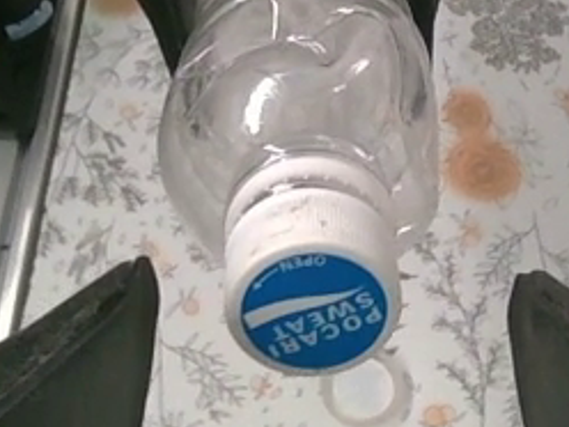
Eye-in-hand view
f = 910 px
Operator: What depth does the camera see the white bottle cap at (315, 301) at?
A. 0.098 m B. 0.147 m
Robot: B
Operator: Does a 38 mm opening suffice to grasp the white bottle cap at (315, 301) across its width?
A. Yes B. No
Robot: A
